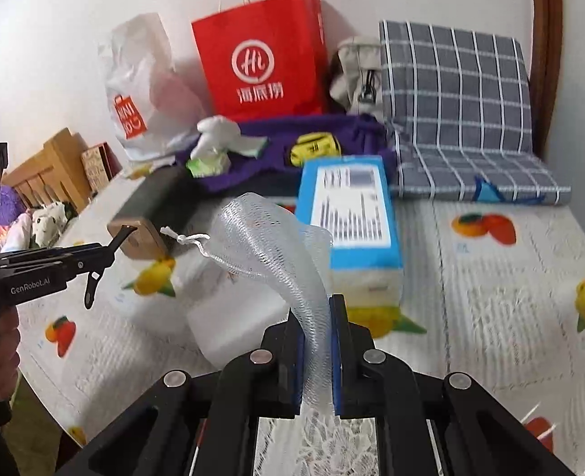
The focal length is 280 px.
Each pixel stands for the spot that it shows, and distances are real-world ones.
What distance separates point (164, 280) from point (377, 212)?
0.242 m

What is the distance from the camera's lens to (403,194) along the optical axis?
31.0 centimetres

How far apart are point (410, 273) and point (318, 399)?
181 mm

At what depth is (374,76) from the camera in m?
0.407

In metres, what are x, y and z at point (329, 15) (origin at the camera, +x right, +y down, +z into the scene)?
(0.063, -0.450, 0.428)

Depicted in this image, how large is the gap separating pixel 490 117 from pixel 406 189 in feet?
0.748

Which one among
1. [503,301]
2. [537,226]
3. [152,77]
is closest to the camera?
[503,301]

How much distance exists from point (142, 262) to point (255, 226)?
28.7cm

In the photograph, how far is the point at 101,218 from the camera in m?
0.440

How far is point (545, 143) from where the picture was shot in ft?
1.338

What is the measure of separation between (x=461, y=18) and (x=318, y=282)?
612mm

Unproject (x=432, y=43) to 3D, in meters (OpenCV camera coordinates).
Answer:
(0.209, -0.302, 0.312)

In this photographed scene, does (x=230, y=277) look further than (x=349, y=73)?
No

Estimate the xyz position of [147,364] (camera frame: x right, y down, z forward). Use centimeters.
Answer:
(-14.1, 12.0, 22.1)

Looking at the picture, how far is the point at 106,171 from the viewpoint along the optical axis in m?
0.820

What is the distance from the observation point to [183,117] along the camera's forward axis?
1.679 feet

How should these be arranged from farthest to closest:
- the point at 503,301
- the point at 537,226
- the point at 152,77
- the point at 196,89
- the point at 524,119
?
1. the point at 196,89
2. the point at 152,77
3. the point at 524,119
4. the point at 537,226
5. the point at 503,301

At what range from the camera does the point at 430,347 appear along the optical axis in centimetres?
18.7

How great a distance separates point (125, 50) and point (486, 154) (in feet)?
2.226

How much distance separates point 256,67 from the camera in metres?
0.442

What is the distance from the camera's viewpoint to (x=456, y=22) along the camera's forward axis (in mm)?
361

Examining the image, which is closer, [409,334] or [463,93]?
[409,334]
